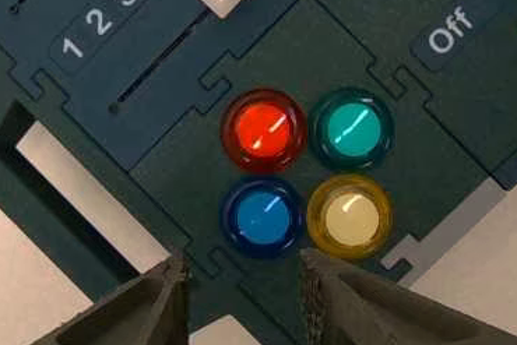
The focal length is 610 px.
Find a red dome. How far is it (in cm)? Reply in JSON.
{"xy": [263, 129], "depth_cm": 22.6}
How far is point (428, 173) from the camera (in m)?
0.232
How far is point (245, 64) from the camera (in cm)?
23.4
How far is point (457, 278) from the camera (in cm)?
31.6
